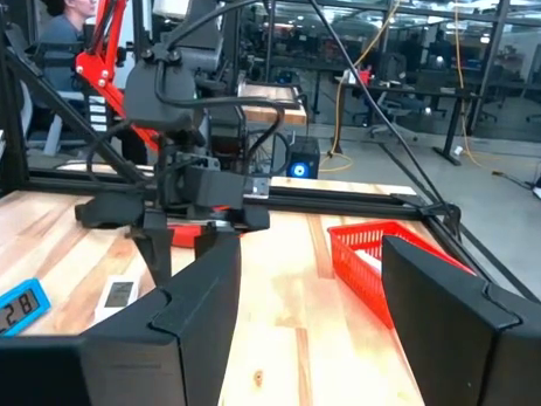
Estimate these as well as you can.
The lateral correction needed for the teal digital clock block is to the left.
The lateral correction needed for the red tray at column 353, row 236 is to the right.
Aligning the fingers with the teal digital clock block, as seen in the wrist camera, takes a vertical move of 17cm down.
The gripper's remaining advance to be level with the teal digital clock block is 18cm.
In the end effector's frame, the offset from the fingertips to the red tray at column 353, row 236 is 8cm right, 18cm down and 36cm forward.
